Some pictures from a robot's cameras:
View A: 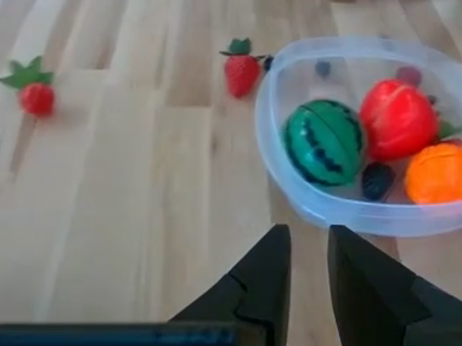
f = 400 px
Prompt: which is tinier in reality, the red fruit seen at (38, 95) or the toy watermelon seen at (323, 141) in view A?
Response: the red fruit

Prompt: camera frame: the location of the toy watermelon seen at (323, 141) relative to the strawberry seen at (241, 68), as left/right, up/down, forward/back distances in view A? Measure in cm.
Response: 6 centimeters to the right, then 7 centimeters down, then 9 centimeters back

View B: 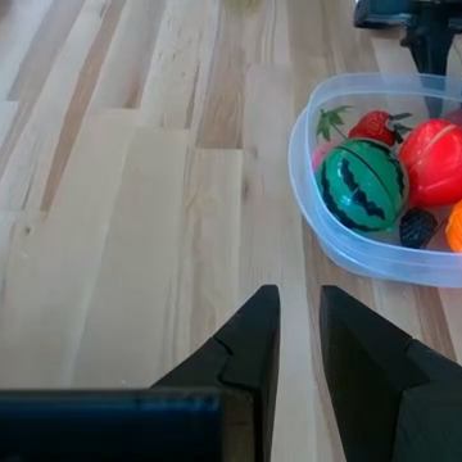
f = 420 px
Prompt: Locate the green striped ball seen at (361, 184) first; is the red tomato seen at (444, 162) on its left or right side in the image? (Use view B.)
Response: right

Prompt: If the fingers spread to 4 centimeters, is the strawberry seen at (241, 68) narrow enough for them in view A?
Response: yes

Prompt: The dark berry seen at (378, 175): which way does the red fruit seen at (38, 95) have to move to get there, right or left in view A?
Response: right

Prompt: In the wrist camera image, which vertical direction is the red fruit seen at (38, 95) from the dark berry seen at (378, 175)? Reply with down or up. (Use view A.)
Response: up

